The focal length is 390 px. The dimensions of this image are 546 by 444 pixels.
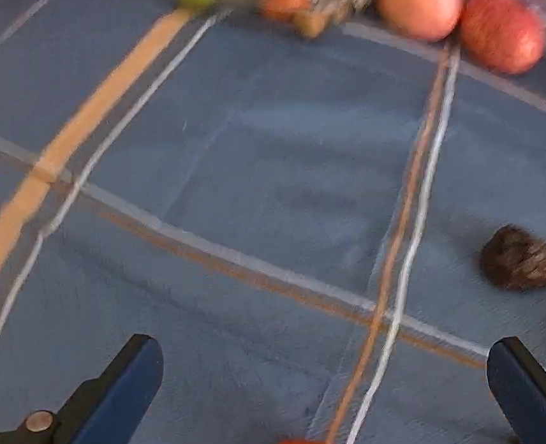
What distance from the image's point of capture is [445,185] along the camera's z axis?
22.4 cm

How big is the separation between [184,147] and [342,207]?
0.103 meters

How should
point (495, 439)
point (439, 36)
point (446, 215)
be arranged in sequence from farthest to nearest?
point (439, 36) → point (446, 215) → point (495, 439)

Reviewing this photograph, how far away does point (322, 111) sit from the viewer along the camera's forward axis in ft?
0.817

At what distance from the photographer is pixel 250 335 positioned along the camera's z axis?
18.4 cm

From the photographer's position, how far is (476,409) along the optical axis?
0.537 ft

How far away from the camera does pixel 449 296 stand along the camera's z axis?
192 mm

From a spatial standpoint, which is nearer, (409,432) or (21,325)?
(409,432)

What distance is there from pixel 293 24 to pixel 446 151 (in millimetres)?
152

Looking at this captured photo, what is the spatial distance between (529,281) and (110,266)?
22.7 centimetres

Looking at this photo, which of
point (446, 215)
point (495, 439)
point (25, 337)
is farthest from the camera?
point (446, 215)

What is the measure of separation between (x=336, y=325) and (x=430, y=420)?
0.069 meters

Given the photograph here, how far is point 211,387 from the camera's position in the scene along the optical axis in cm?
17.2

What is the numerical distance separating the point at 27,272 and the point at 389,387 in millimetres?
207

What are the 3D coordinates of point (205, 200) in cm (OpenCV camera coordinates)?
(-3.8, -1.2, 21.9)

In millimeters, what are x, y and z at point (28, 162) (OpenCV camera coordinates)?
(-170, -40, 231)

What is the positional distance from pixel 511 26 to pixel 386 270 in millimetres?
227

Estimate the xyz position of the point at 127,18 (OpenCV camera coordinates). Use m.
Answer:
(-0.138, -0.183, 0.306)

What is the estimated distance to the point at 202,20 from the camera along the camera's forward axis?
0.977 feet

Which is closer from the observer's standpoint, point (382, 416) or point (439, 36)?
point (382, 416)

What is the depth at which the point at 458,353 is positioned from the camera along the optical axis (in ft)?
0.584

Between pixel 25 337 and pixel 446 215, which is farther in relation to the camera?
pixel 446 215

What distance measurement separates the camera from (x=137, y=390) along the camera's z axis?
8.9 centimetres
